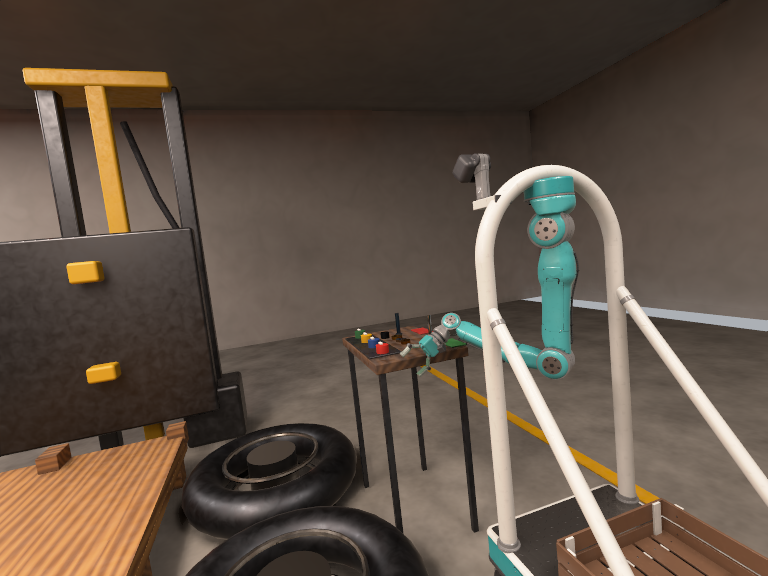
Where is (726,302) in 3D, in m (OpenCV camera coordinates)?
(4.182, 0.177, 4.821)

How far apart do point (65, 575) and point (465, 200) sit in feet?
22.823

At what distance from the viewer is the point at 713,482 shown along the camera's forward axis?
1.858 m

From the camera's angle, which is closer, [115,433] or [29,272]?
[29,272]

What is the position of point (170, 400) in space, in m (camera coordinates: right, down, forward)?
(-1.456, 0.767, 2.692)

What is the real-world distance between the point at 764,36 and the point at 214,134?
6.774 meters

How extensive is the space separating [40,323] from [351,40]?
396.7 cm

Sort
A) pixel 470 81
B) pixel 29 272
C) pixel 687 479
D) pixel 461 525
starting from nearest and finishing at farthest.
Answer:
1. pixel 461 525
2. pixel 687 479
3. pixel 29 272
4. pixel 470 81

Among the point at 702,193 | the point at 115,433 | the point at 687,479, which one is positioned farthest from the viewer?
the point at 702,193

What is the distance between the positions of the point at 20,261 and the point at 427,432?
2.756 m

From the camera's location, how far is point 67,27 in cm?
363.9

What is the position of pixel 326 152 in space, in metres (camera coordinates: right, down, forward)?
(-0.937, -2.208, 6.434)

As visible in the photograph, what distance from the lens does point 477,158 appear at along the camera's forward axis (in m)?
1.276

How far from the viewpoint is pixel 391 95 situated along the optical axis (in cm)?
607.9

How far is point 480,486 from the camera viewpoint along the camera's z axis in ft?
6.629

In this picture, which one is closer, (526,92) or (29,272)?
(29,272)

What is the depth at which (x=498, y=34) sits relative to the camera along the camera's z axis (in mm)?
4608

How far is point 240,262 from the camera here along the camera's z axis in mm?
6115

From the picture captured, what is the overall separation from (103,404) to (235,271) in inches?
145.77

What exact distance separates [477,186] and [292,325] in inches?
216.47

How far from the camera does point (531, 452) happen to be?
2.284 meters

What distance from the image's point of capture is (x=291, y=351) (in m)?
5.490

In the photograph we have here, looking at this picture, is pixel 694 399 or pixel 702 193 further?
pixel 702 193
